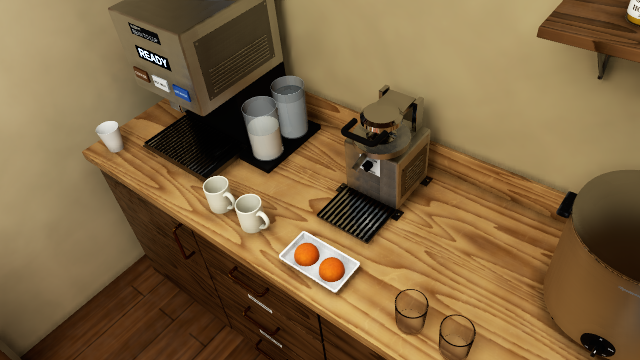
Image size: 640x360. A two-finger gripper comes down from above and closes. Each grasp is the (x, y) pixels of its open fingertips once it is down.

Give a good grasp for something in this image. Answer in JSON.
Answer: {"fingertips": [[392, 317], [429, 319]]}

